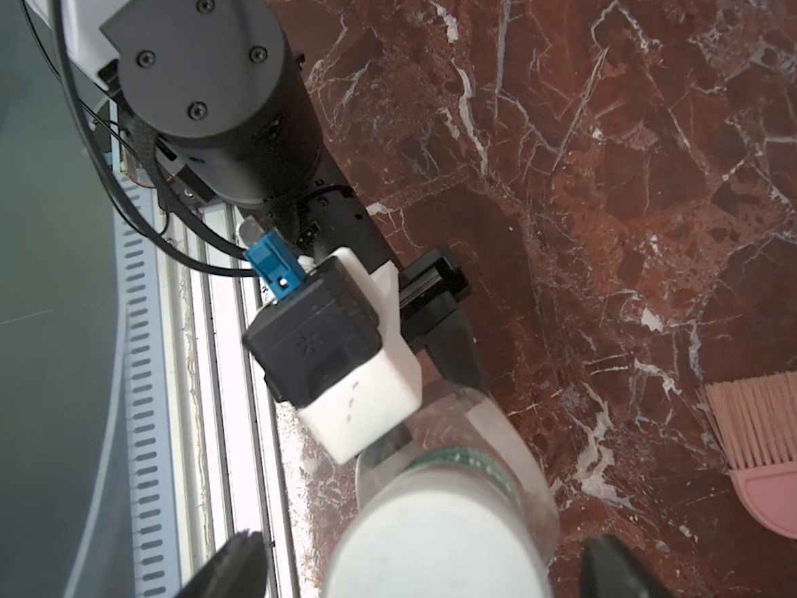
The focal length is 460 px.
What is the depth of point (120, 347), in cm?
42.3
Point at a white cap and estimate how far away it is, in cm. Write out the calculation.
Pixel: (437, 596)
Endpoints: (326, 581), (547, 581)
Apparent size = 547 − 326 = 221 px
Real size ≈ 3.7 cm
Depth = focal length × real size ÷ apparent size = 460 × 3.7 ÷ 221 = 7.7 cm
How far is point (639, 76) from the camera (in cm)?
45.5
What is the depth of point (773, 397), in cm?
37.1
